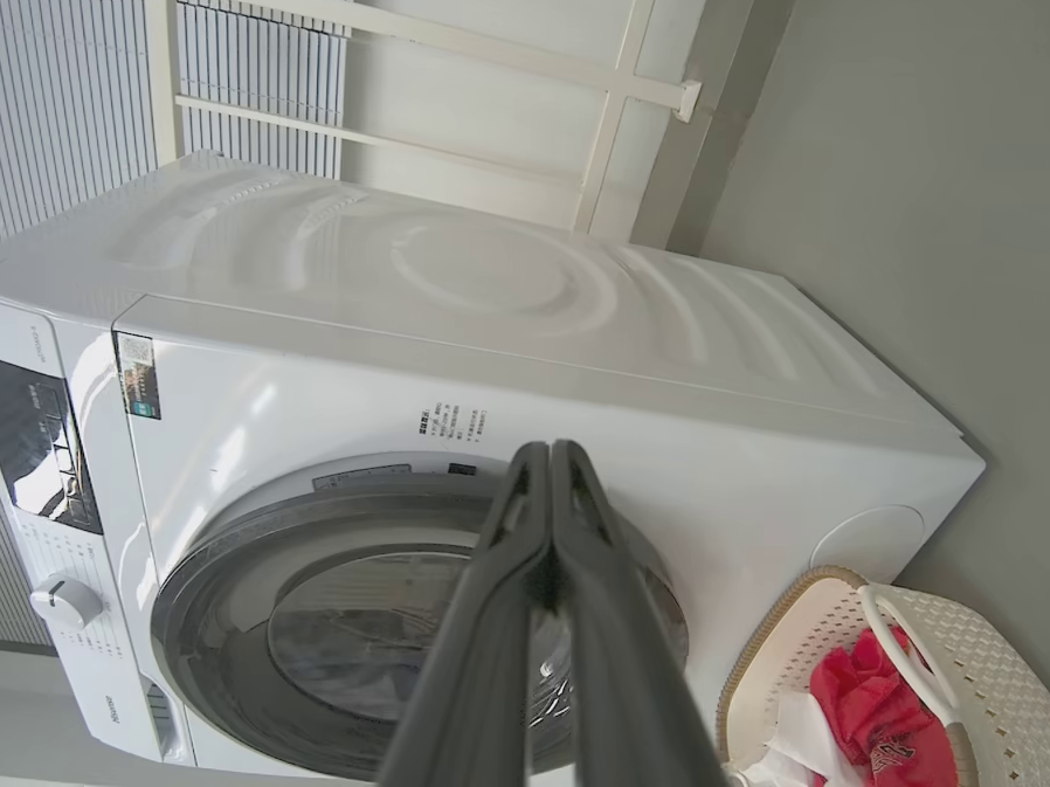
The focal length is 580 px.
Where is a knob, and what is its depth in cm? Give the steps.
Pixel: (67, 602)
Opposite edges: (44, 580), (88, 624)
Apparent span = √((88 − 44)² + (624 − 580)²) = 62 px
Physical span ≈ 6.4 cm
Distance from the camera = focal length × physical span ÷ apparent span = 580 × 6.4 ÷ 62 = 59.9 cm
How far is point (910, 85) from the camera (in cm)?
74.3
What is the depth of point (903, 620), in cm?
46.0
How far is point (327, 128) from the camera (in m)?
1.307
